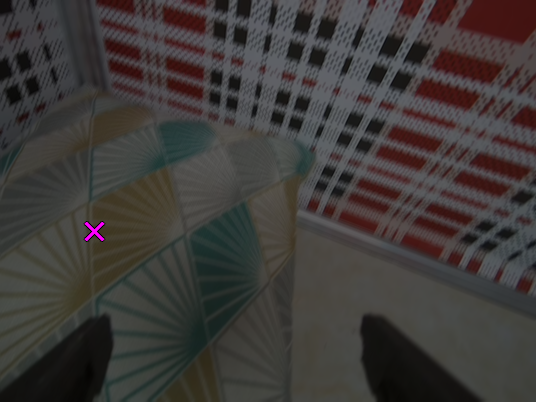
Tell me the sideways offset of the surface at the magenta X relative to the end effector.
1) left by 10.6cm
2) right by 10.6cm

1) left by 10.6cm

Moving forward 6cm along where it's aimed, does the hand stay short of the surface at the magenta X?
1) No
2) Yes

2) Yes

